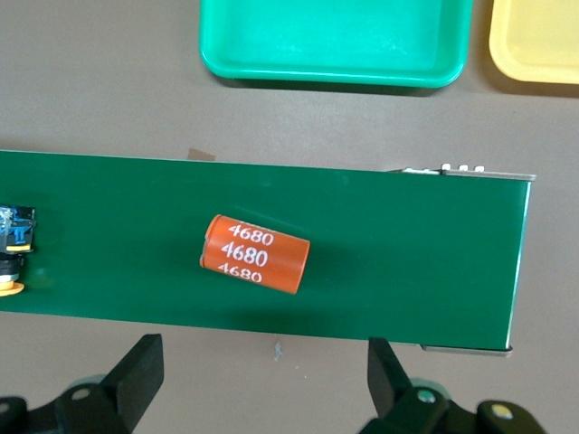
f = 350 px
camera to the point at <3, 160> distance pls
Report lengths in centimetres. No need to be exact. Return JSON.
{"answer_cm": 31}
Which object has the greater depth, the point at <115, 37> or the point at <176, 291>? Return JSON.
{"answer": "point at <115, 37>"}
The point at <492, 51> — depth? Report lengths in centimetres. No need to be exact. Return JSON.
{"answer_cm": 32}
